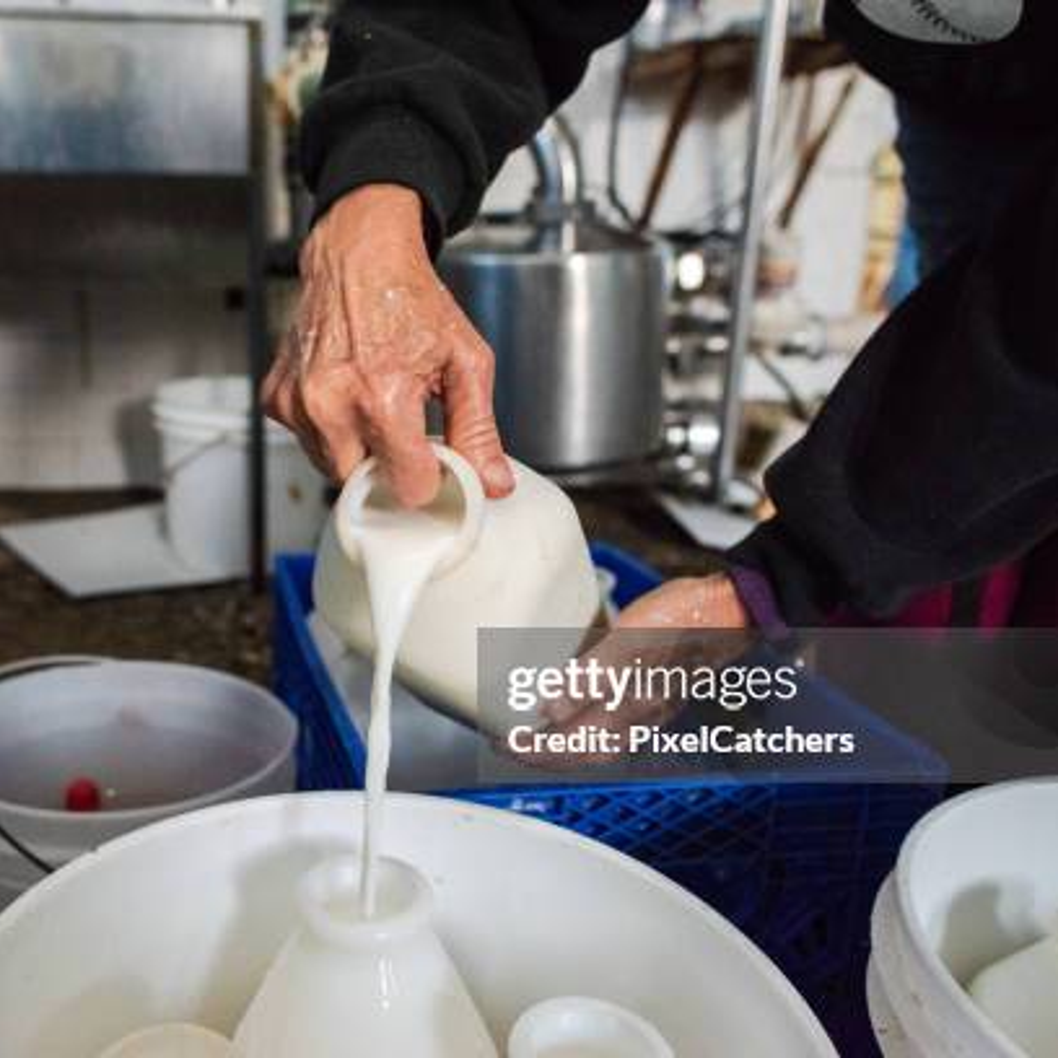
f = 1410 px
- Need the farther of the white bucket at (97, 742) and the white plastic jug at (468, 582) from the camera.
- The white bucket.
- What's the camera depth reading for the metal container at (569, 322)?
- 173.2 cm.
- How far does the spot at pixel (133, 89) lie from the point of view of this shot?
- 170.0 cm.
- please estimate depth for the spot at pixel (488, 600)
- 78.1 cm.
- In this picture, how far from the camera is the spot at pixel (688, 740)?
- 98.4 cm.
